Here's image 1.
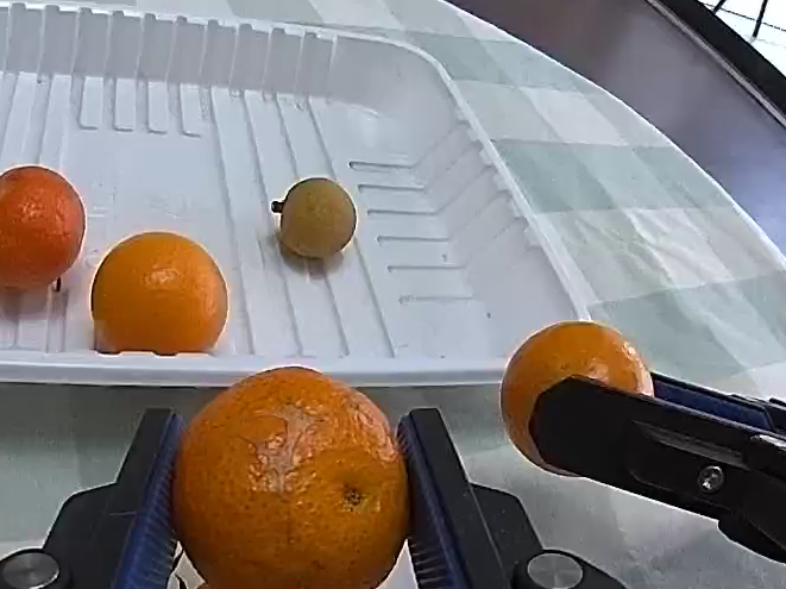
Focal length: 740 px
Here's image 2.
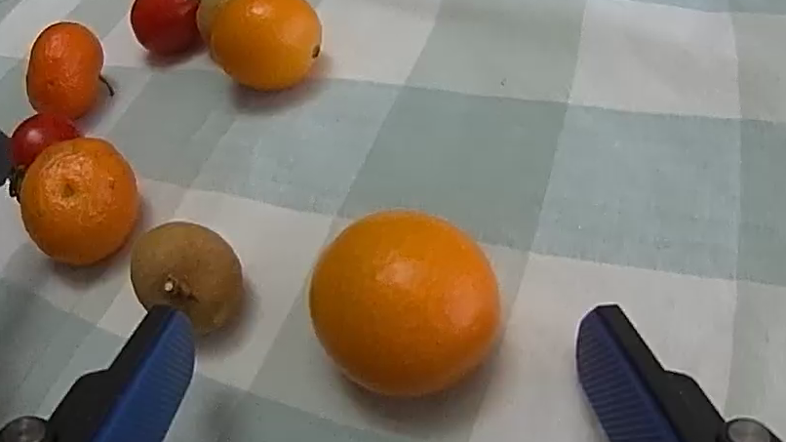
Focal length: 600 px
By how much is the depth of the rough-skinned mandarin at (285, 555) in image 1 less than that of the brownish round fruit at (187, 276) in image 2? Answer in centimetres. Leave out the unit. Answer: 3.6
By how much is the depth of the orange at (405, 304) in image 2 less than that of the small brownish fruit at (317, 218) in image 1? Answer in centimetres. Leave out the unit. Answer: 14.9
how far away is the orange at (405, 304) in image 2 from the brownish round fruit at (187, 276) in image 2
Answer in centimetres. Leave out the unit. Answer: 5.6
